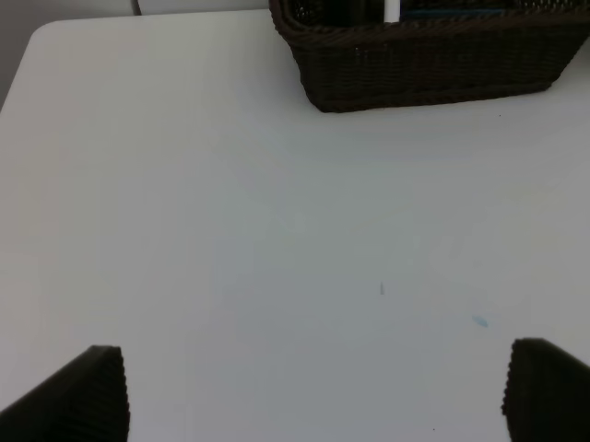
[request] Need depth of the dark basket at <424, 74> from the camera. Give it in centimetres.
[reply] About 49 centimeters.
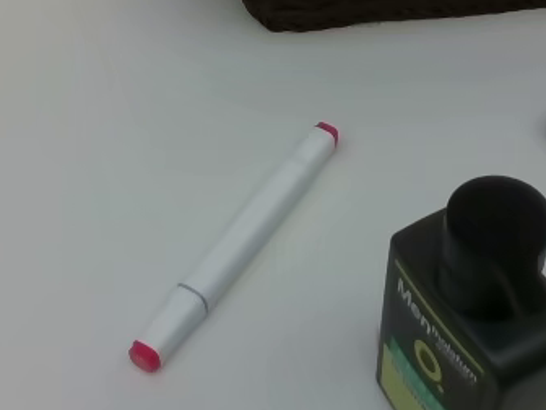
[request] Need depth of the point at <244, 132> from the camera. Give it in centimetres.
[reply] About 49 centimeters.
